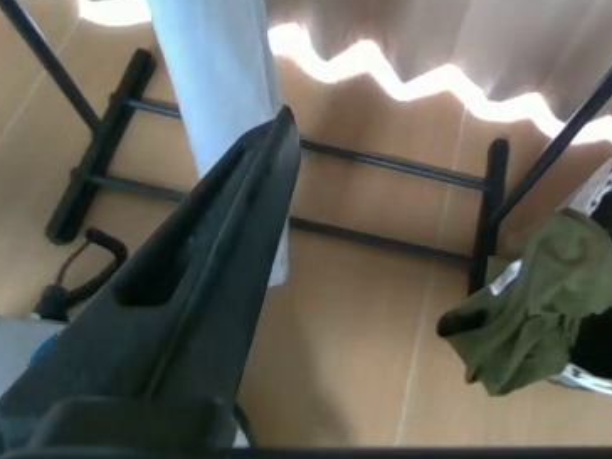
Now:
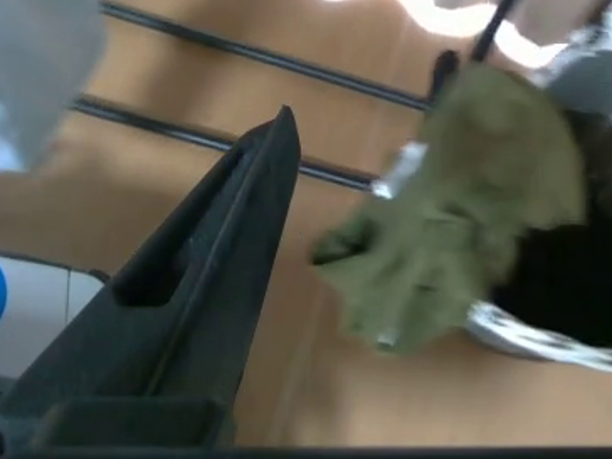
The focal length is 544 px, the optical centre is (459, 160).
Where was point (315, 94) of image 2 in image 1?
[396, 182]
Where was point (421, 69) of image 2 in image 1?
[479, 154]
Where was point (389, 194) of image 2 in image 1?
[496, 291]
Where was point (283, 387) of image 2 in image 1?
[391, 414]
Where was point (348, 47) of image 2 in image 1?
[420, 140]
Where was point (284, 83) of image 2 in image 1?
[372, 176]
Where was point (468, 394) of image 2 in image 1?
[530, 414]
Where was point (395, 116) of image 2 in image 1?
[462, 197]
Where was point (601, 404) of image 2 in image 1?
out of view
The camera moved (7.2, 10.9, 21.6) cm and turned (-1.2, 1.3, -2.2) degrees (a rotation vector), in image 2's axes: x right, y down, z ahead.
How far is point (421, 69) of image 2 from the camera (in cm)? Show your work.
Same point in image 1: (479, 154)
Lens distortion: small
Without the rotation = (479, 154) rotated by (1.2, -1.3, 2.2) degrees = (467, 143)
Disparity in y = 143 - 69 = 74 px
Pixels from centre = 143 - 160 = -17 px
Depth = (focal length × move down - pixels from centre × move ahead) / disparity = (544 × 10.9 - (-17) × 21.6) / 74 = (5929.6 - (-367.2)) / 74 = 6296.8 / 74 = 85.1 cm
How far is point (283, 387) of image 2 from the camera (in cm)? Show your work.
Same point in image 1: (391, 414)
Lens distortion: small
Without the rotation = (391, 414) rotated by (1.2, -1.3, 2.2) degrees = (370, 398)
Disparity in x = 370 - 283 = 87 px
Pixels from centre = 370 - 459 = -89 px
Depth = (focal length × move right - pixels from centre × move ahead) / disparity = (544 × 7.2 - (-89) × 21.6) / 87 = (3916.8 - (-1922.4)) / 87 = 5839.2 / 87 = 67.1 cm
